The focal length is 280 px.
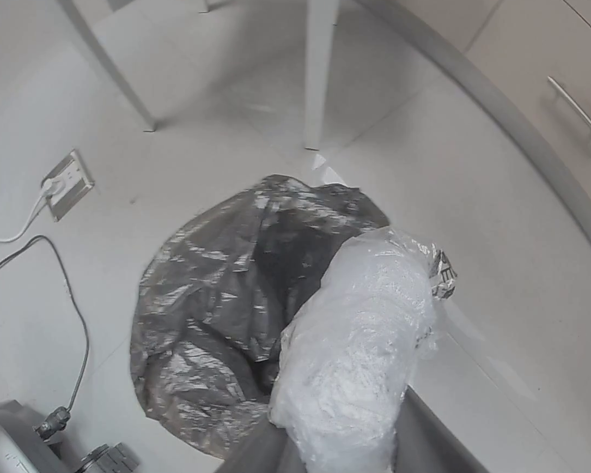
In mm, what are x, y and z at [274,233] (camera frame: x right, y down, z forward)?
(-18, -3, 248)

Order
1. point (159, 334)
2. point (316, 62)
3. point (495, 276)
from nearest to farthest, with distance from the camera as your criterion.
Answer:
point (159, 334) < point (316, 62) < point (495, 276)

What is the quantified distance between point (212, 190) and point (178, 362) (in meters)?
0.344

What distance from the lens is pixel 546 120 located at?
0.382 metres

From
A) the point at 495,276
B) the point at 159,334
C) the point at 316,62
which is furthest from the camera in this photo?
the point at 495,276

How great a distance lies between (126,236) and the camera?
0.487 metres

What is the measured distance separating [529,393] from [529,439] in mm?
114

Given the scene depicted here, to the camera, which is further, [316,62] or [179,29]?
[179,29]

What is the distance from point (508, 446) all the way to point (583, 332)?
12.87 inches

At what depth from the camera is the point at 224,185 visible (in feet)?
1.652

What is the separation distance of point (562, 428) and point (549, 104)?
718 millimetres

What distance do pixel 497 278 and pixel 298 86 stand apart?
22.33 inches

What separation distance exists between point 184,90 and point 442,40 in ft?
1.934

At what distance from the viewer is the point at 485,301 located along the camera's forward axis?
1.501 feet

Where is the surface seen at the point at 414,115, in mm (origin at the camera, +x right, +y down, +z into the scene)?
(249, -261, 539)

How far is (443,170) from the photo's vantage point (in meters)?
0.513

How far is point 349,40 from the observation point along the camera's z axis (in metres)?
0.583

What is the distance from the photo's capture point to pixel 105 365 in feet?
1.447

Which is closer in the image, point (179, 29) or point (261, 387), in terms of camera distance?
point (261, 387)

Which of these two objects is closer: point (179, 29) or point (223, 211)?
point (223, 211)

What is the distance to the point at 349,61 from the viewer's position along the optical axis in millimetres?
568

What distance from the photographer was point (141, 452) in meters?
0.409

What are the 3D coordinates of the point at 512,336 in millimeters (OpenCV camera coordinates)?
(426, 204, 441)
